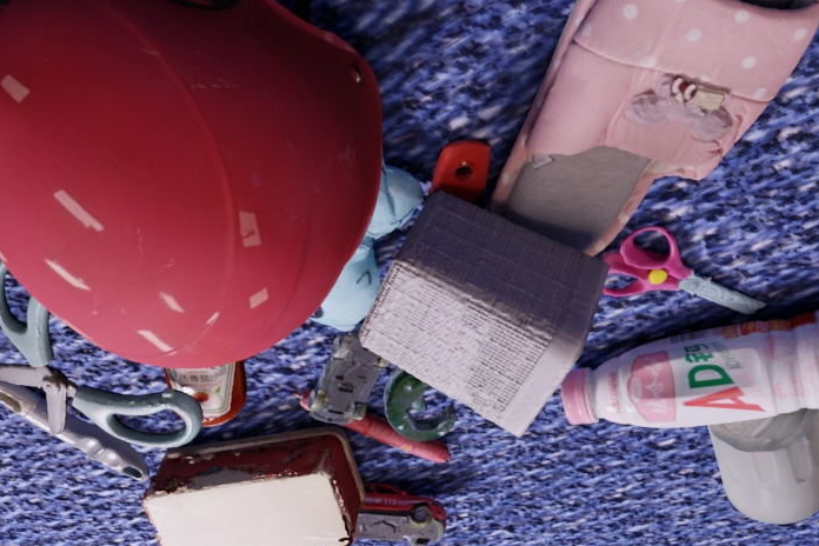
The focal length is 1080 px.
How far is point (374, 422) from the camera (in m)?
0.857
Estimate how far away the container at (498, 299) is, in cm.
63.8
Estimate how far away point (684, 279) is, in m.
0.705
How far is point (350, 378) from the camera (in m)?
0.779
